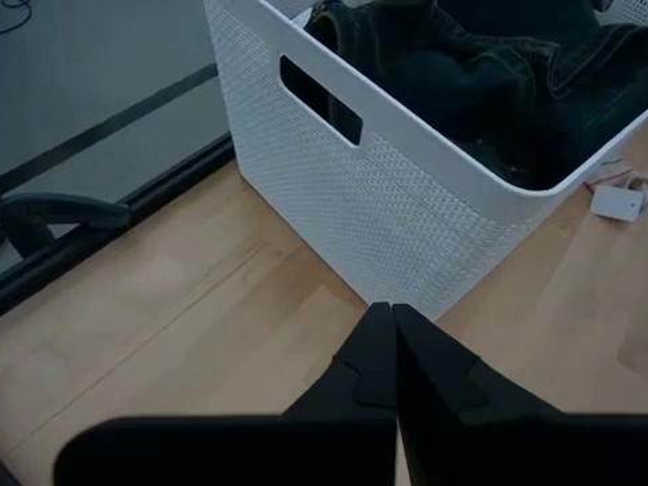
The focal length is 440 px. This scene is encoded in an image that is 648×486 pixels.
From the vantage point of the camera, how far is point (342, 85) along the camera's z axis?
9.53 inches

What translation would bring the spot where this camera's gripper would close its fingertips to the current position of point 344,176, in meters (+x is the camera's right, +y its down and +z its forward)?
(-0.004, -0.065, 0.187)

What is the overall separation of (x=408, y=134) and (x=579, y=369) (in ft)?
0.995

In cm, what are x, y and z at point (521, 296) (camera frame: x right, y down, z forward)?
(19.8, 5.3, 42.3)

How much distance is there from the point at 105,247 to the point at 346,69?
29.3 centimetres

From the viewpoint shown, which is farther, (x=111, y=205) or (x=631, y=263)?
(x=631, y=263)

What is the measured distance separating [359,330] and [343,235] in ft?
0.874

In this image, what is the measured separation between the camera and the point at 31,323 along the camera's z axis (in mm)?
366

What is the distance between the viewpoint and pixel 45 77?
180.2cm

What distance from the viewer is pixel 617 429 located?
3.4 centimetres

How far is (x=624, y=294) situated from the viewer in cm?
43.6

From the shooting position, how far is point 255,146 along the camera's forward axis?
0.380 m

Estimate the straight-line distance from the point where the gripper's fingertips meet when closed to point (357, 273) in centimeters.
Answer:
26.9

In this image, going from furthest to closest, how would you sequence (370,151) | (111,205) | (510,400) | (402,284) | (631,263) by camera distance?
1. (631,263)
2. (111,205)
3. (402,284)
4. (370,151)
5. (510,400)

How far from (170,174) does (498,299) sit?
0.349m

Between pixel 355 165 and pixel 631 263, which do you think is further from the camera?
pixel 631 263

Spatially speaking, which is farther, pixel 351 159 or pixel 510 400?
pixel 351 159

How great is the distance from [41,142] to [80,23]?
0.767m

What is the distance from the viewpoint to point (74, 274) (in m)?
0.394

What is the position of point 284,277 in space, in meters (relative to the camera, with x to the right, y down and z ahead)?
(-0.036, 0.032, 0.410)

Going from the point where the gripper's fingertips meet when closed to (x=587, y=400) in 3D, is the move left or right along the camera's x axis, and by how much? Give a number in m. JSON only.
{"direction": "right", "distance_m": 0.216}

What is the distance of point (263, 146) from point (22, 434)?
10.78 inches

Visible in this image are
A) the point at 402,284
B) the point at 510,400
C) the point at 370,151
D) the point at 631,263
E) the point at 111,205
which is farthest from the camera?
the point at 631,263

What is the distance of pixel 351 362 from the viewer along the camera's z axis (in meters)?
0.073

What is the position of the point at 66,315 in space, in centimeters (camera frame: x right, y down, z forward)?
(-21.1, 6.0, 37.3)

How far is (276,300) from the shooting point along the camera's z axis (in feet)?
1.302

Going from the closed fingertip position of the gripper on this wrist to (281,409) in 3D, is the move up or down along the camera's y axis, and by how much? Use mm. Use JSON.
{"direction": "down", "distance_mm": 110}
